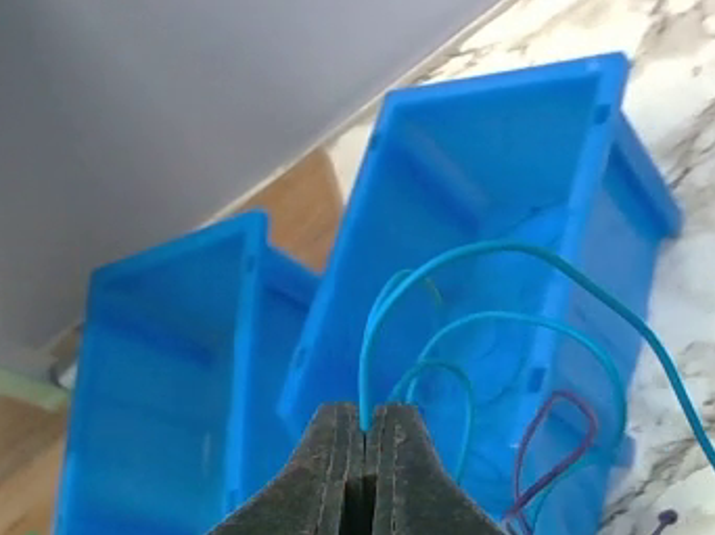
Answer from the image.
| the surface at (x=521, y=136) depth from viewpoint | 18.6 inches |
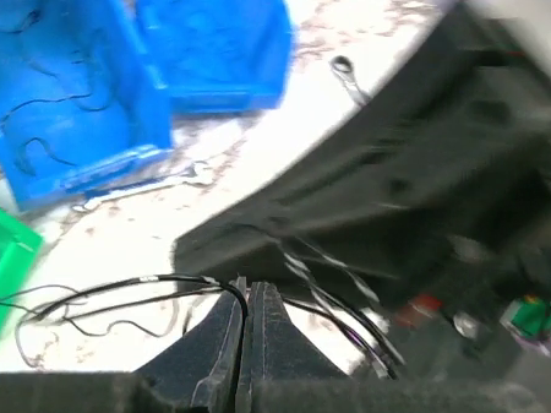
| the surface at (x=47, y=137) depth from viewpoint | 19.0 inches |
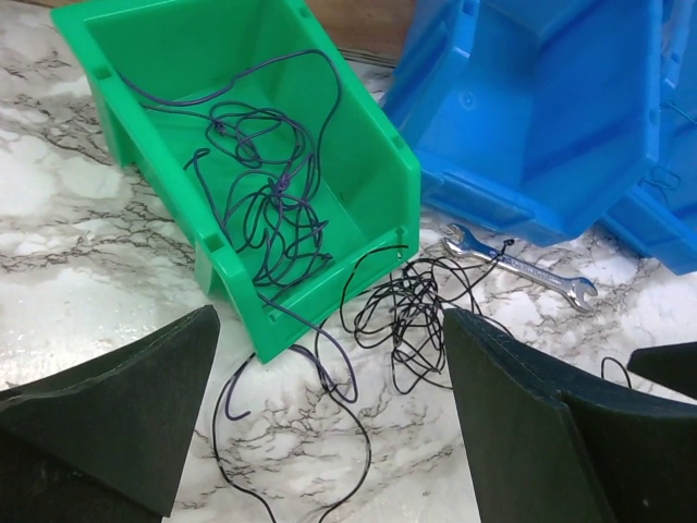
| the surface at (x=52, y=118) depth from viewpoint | 9.6 inches |
